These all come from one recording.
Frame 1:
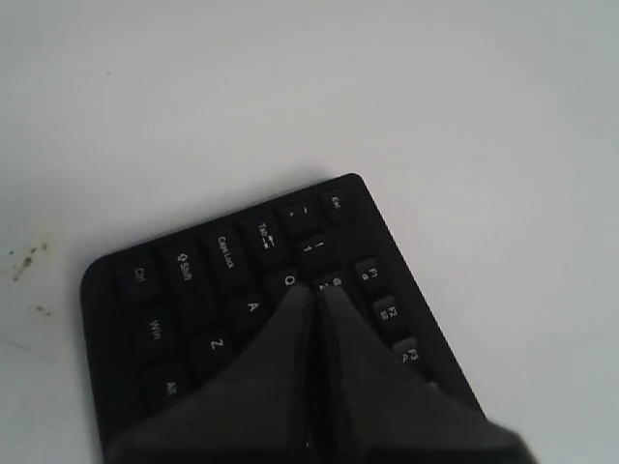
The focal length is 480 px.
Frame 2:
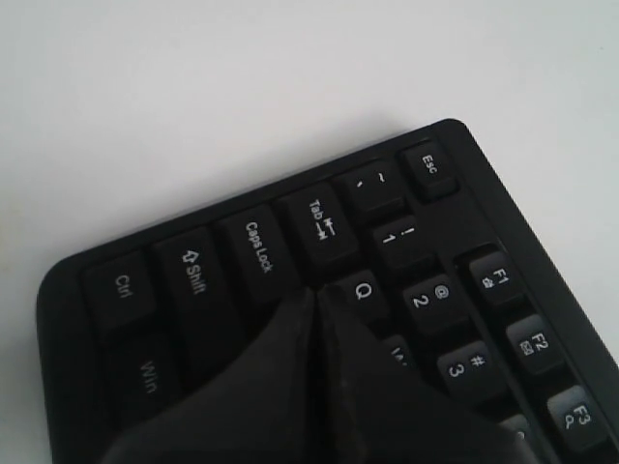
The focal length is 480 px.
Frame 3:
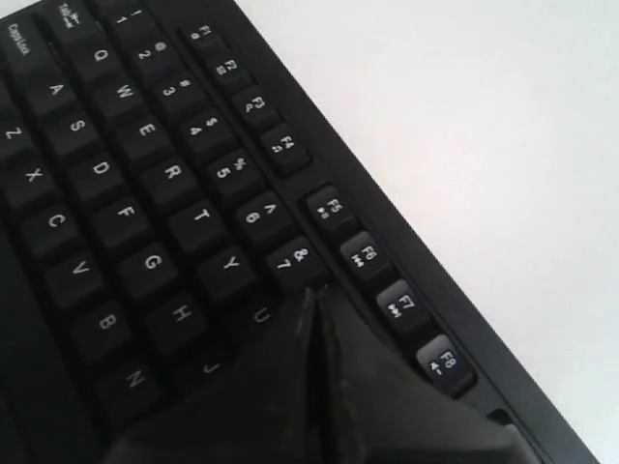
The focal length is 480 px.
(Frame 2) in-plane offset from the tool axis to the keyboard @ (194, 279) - left: 33 mm and up: 11 mm
